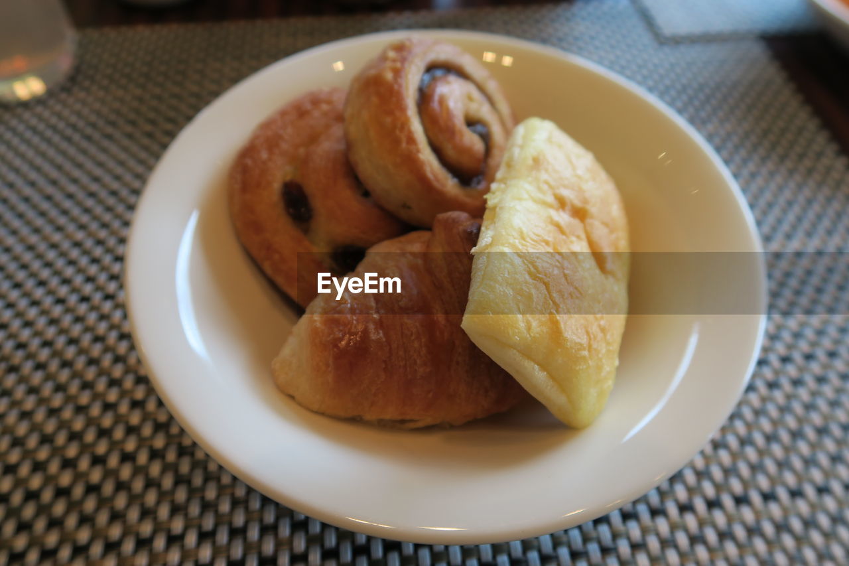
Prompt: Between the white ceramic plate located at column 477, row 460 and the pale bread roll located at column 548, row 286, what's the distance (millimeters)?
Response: 54 millimeters

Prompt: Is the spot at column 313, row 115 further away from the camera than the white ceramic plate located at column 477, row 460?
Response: Yes

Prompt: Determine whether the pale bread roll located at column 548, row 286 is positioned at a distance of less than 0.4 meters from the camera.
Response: Yes

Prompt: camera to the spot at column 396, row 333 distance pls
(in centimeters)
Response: 24.4 centimeters

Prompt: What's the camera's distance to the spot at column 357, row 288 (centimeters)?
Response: 25.4 centimeters

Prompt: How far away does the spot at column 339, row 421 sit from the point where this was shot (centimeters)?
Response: 24.0 centimeters

